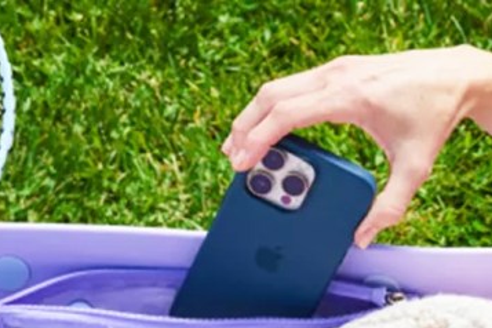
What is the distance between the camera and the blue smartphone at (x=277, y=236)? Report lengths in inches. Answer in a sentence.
In camera coordinates, the blue smartphone at (x=277, y=236) has a depth of 67.0 in.

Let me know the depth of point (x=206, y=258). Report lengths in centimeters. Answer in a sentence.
Relative to the camera, point (x=206, y=258) sits at a depth of 171.6 cm.

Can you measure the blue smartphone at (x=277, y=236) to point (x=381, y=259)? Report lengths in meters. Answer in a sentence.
The Euclidean distance from the blue smartphone at (x=277, y=236) to point (x=381, y=259) measures 0.069 m.

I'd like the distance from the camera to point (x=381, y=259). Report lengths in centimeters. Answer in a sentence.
Point (x=381, y=259) is at a depth of 172.4 cm.

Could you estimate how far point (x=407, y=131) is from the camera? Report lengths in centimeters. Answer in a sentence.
Along the camera's viewing axis, point (x=407, y=131) is 166.1 cm out.

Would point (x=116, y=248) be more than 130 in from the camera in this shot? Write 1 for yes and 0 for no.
0

